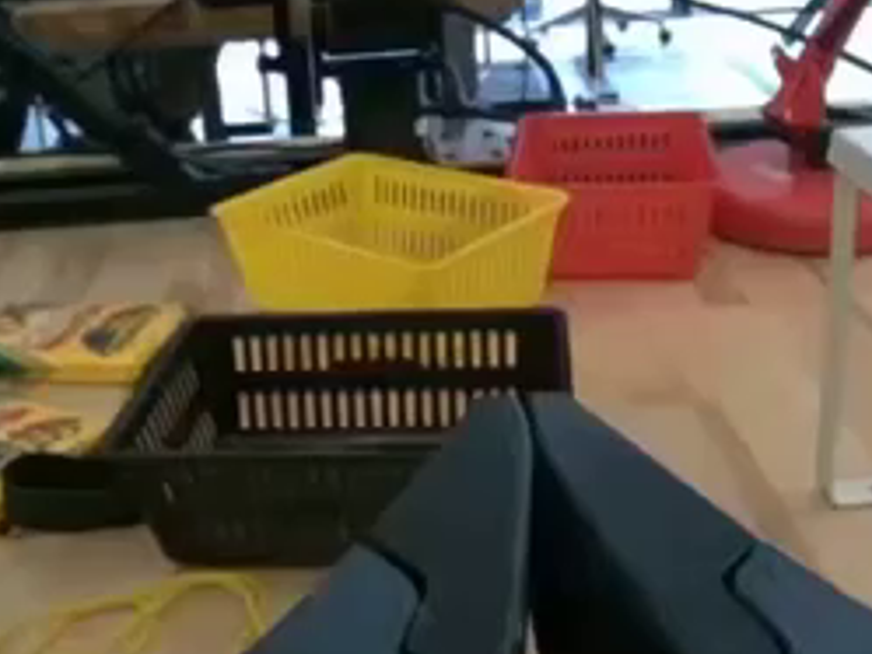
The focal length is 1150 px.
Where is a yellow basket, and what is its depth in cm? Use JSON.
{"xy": [358, 204], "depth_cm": 63.1}
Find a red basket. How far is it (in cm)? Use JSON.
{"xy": [625, 208], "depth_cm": 59.6}
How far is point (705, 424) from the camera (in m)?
0.467
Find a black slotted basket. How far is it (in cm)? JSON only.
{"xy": [288, 414], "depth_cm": 47.0}
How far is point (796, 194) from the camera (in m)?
0.650
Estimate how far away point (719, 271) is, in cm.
61.7
